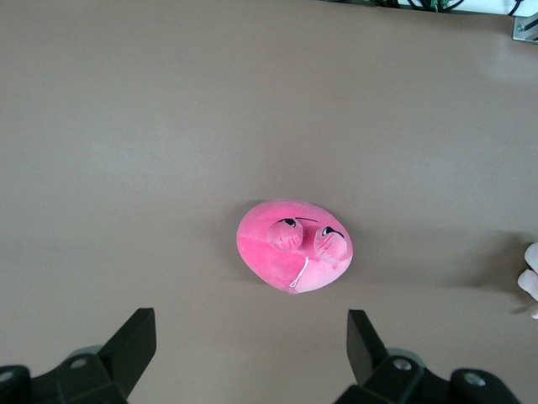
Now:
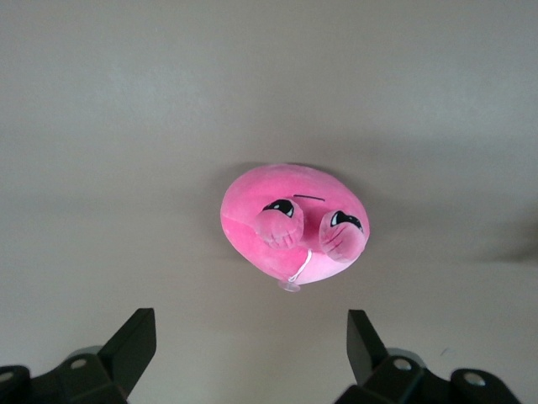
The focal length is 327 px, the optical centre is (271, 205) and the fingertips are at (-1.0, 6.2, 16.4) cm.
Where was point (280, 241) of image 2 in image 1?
[286, 243]
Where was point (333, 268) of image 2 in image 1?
[325, 276]
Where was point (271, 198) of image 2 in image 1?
[278, 218]
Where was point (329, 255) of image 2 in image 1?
[321, 258]
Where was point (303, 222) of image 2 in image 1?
[302, 234]
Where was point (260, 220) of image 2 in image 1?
[271, 229]
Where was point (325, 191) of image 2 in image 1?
[318, 216]
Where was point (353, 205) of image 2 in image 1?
[339, 228]
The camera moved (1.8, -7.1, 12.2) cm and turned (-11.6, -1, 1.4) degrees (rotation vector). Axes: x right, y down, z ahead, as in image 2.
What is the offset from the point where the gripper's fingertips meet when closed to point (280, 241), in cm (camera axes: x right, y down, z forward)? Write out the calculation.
Same point in image 1: (286, 243)
Lens distortion: small
Corrected for the turn = (286, 243) rotated by (11.6, 1, -1.4) degrees = (292, 176)
Shift in y = 176 - 241 = -65 px
Pixels from centre = 176 - 205 = -29 px
Depth = (focal length * move down - pixels from centre * move ahead) / shift = (327 * (-7.1) - (-29) * 12.2) / (-65) = (-2321.7 - (-353.8)) / (-65) = -1967.9 / (-65) = 30.3 cm
Right of the camera = (x - centre x) * depth / focal length = (280 - 271) * 30.3 / 327 = 0.8 cm
Down from the camera = (y - centre y) * depth / focal length = (241 - 205) * 30.3 / 327 = 3.3 cm
Offset = (right, down, depth) - fingertips = (0.8, 3.3, 30.3) - (-1.0, 6.2, 16.4) = (1.8, -2.9, 13.9) cm
Between the fingers? no
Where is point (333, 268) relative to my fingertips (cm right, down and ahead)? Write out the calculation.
Same point in image 1: (325, 276)
Lens distortion: small
Corrected for the turn = (325, 276) rotated by (11.6, 1, -1.4) degrees = (331, 207)
Shift in y = 207 - 268 = -61 px
Pixels from centre = 207 - 205 = 2 px
Depth = (focal length * move down - pixels from centre * move ahead) / shift = (327 * (-7.1) - 2 * 12.2) / (-61) = (-2321.7 - 24.4) / (-61) = -2346.1 / (-61) = 38.5 cm
Right of the camera = (x - centre x) * depth / focal length = (333 - 271) * 38.5 / 327 = 7.3 cm
Down from the camera = (y - centre y) * depth / focal length = (268 - 205) * 38.5 / 327 = 7.4 cm
Offset = (right, down, depth) - fingertips = (7.3, 7.4, 38.5) - (-1.0, 6.2, 16.4) = (8.3, 1.2, 22.1) cm
Between the fingers? no
